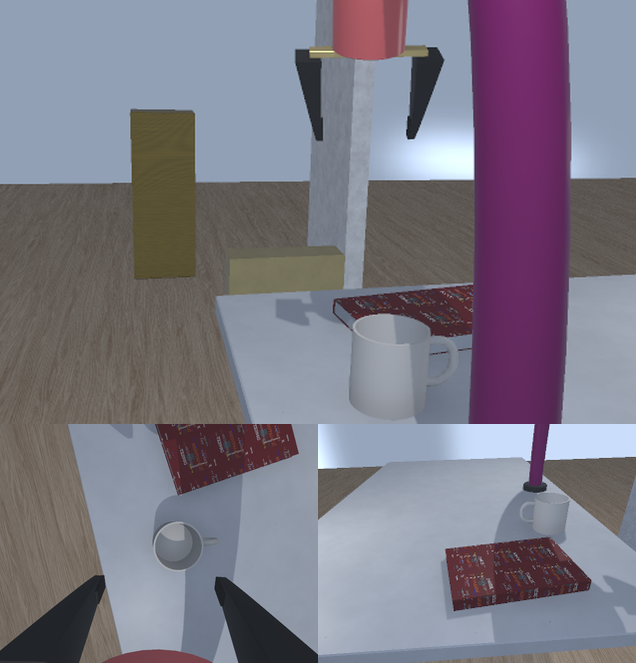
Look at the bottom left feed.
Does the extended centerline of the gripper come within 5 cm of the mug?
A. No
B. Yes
A
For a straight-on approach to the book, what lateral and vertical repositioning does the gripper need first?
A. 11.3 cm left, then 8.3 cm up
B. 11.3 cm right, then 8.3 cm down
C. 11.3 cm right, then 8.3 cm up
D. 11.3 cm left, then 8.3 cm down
C
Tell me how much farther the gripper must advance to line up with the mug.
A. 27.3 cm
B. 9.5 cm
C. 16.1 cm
A
